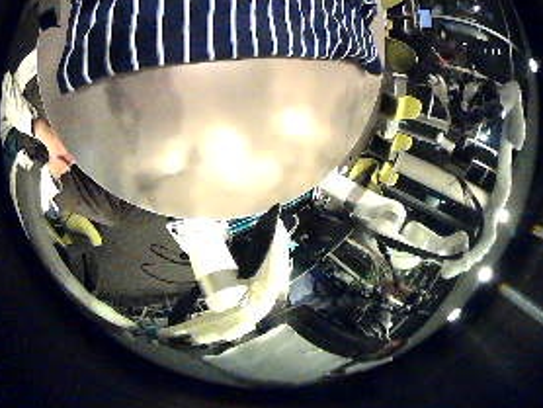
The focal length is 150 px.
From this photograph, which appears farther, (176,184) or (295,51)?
(176,184)

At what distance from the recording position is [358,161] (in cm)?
255.4

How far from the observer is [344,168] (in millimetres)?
2349

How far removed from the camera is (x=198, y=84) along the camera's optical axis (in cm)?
11.6

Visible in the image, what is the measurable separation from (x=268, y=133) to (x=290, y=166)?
0.336 ft

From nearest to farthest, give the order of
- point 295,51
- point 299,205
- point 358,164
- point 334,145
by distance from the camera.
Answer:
point 295,51 < point 334,145 < point 299,205 < point 358,164

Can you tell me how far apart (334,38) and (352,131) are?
0.299 metres

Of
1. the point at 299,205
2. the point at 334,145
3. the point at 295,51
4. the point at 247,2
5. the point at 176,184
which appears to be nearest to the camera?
the point at 247,2

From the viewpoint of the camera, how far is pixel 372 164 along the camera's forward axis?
2.476 meters

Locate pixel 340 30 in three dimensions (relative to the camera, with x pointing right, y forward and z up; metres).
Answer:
(0.129, 0.110, 0.263)

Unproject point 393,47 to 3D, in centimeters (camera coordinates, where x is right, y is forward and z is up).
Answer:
(120.5, 55.1, 117.6)

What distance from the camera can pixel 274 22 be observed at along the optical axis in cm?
8.3

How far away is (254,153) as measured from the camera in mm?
230

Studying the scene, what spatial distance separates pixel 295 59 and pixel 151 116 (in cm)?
22.1

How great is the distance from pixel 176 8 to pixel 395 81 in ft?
13.876

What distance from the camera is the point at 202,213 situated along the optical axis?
0.263 m

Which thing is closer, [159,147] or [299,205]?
[159,147]

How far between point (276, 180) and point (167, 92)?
24.5 centimetres

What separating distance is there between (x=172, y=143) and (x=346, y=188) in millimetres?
506

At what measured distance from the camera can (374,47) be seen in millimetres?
150

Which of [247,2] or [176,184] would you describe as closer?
[247,2]

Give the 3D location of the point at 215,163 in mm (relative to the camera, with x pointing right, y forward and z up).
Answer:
(-81, 205, 54)

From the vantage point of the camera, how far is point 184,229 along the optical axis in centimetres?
33.4
